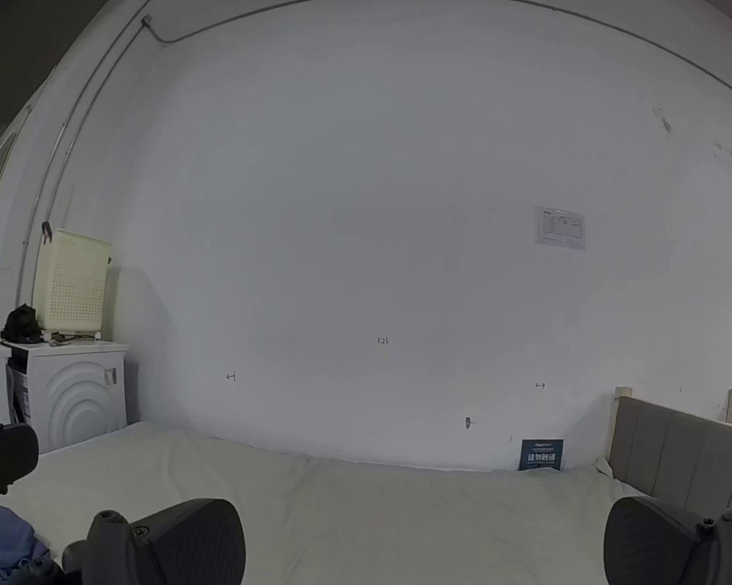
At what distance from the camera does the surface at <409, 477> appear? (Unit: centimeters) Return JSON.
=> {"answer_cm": 91.5}
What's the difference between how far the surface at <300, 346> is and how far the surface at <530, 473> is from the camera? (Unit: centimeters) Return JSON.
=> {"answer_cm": 32.6}
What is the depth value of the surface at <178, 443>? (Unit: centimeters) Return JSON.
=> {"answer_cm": 101.5}
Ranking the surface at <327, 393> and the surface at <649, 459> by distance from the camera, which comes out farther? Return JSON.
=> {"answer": "surface at <327, 393>"}
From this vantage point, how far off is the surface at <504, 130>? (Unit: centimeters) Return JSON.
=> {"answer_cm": 122.0}
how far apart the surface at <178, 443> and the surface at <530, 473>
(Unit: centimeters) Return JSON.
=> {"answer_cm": 132.2}
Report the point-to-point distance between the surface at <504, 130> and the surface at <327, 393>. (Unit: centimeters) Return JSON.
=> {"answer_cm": 132.4}
